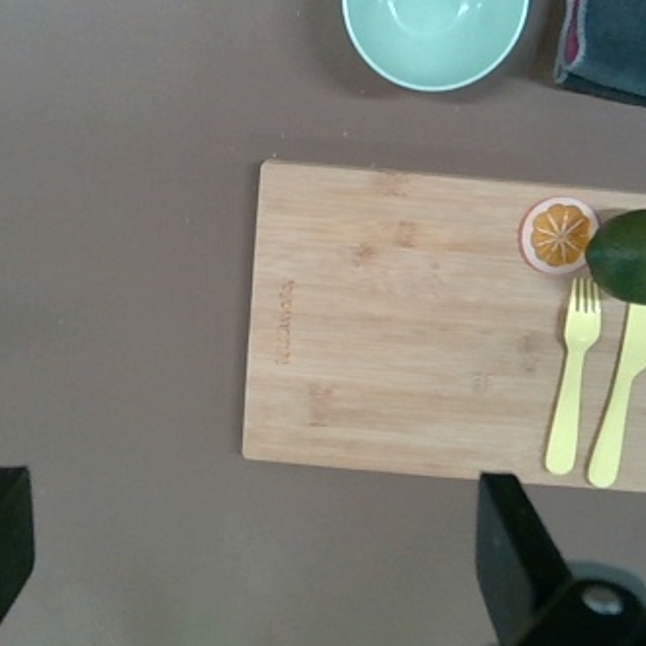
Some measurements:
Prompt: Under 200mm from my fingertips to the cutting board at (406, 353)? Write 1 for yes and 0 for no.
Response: 0

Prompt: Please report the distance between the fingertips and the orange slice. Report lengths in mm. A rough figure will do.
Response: 430mm from the fingertips.

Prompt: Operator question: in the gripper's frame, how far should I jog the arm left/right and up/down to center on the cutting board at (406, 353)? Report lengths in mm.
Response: It's 86mm to the right and 92mm down in the gripper's frame.

